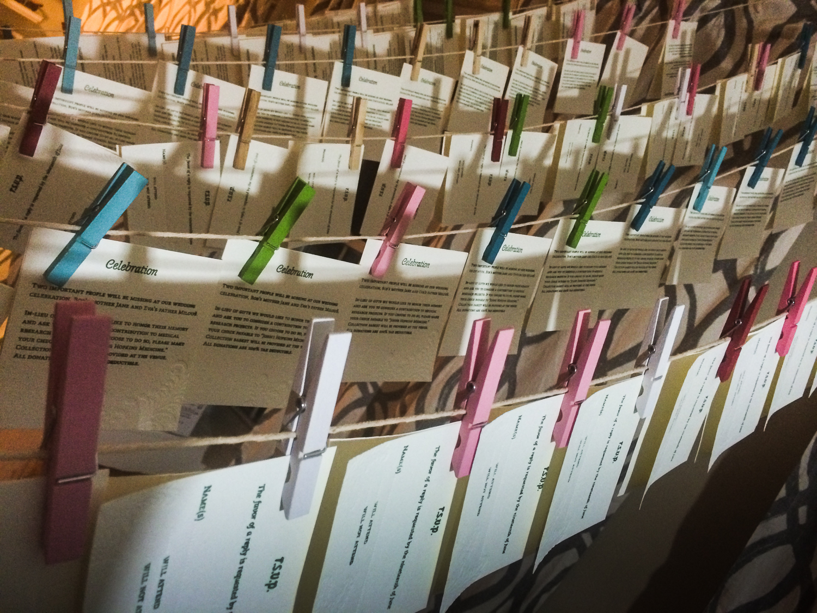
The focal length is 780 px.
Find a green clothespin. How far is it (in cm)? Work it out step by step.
Position in the image: (278, 228)
Edge pixels: (244, 281), (305, 181)
Size in pixels = √((305 − 244)² + (281 − 181)²) = 117 px
Actual size ≈ 5.8 cm
Depth = focal length × actual size ÷ size in pixels = 780 × 5.8 ÷ 117 = 38.7 cm
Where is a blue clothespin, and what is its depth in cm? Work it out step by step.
Position in the image: (96, 222)
Edge pixels: (52, 283), (135, 171)
Size in pixels = √((135 − 52)² + (283 − 171)²) = 139 px
Actual size ≈ 6.0 cm
Depth = focal length × actual size ÷ size in pixels = 780 × 6.0 ÷ 139 = 33.7 cm
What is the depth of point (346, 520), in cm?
37.0
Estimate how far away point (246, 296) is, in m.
0.404
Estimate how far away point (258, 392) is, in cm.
42.5
